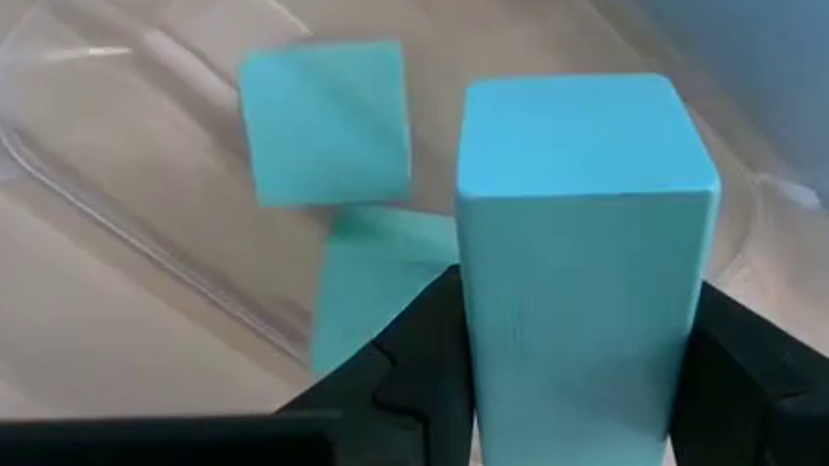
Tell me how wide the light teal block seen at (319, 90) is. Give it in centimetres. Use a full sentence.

The breadth of the light teal block seen at (319, 90) is about 3.0 cm.

